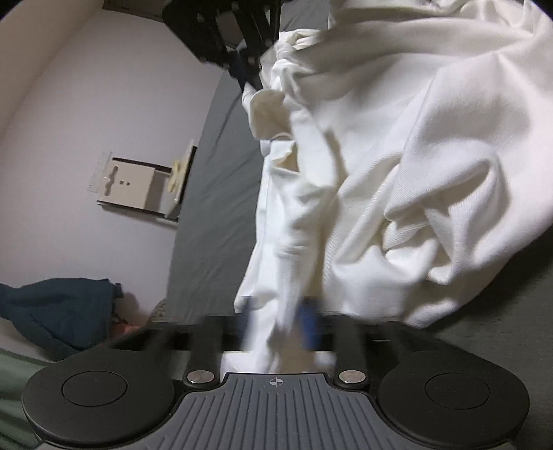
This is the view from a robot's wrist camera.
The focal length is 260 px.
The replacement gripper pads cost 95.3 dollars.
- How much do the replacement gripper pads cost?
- 95.3 dollars
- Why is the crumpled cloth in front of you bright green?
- It isn't green; it's white.
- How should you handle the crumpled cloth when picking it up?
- Pinch a fold and lift slowly
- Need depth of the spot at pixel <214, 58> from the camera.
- 0.09 m.
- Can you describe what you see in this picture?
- A crumpled white cloth lies on a dark grey surface, with black gripper parts at the bottom, another toothed black part at the top, and a pale wall and dark teal fabric on the left.
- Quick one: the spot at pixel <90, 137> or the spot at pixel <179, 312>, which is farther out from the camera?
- The spot at pixel <90, 137>.
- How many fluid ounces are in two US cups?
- 16 fluid ounces
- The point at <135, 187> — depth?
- 1.59 m.
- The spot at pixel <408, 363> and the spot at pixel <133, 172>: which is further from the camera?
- The spot at pixel <133, 172>.
